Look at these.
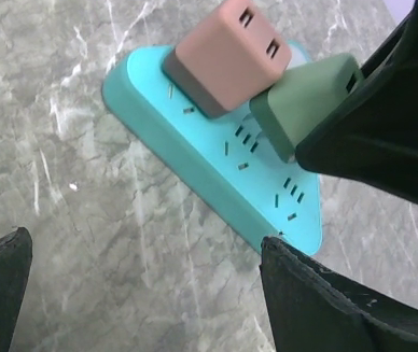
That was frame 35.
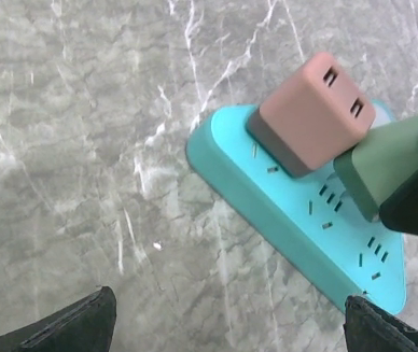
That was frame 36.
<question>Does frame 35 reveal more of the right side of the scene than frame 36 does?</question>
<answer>yes</answer>
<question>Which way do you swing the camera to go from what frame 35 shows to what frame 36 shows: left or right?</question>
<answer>left</answer>
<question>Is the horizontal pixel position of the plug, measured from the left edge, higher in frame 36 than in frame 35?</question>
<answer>yes</answer>
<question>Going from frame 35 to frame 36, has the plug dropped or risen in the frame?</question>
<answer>dropped</answer>
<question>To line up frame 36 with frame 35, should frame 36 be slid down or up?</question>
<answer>up</answer>
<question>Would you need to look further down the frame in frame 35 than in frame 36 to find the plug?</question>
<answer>no</answer>
